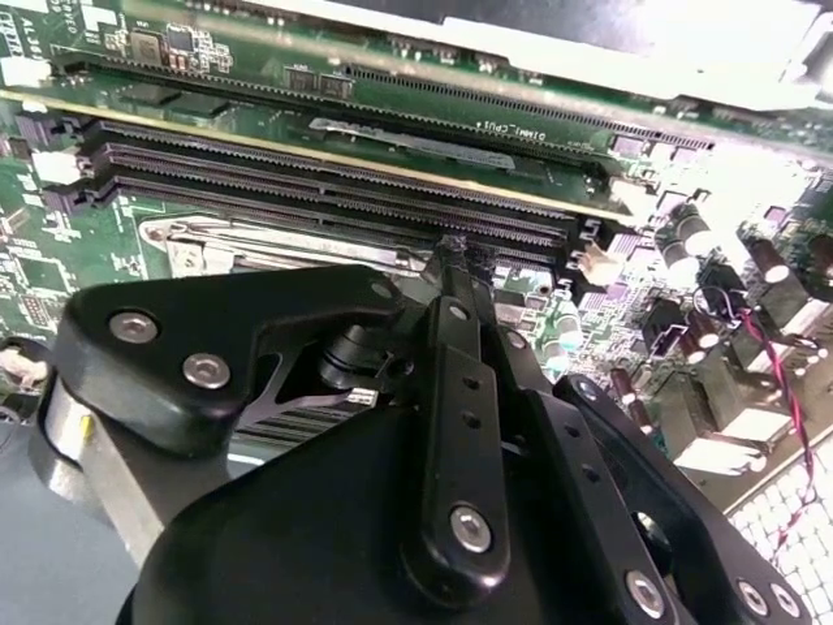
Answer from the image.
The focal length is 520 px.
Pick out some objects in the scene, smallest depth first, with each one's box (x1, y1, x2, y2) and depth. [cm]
black memory slot: [51, 52, 618, 186], 11.9 cm
black memory slot: [81, 137, 575, 247], 14.1 cm
cylindrical capacitor: [676, 207, 716, 255], 14.2 cm
cylindrical capacitor: [747, 240, 790, 284], 14.5 cm
cylindrical capacitor: [808, 234, 833, 280], 14.6 cm
cylindrical capacitor: [661, 241, 699, 285], 14.7 cm
black memory slot: [44, 167, 560, 267], 15.0 cm
cylindrical capacitor: [686, 309, 720, 350], 16.1 cm
cylindrical capacitor: [678, 332, 705, 365], 16.5 cm
cylindrical capacitor: [531, 272, 553, 296], 16.5 cm
cylindrical capacitor: [553, 314, 583, 352], 16.9 cm
cylindrical capacitor: [541, 341, 570, 374], 17.6 cm
cylindrical capacitor: [609, 367, 636, 406], 18.6 cm
cylindrical capacitor: [627, 400, 655, 435], 19.8 cm

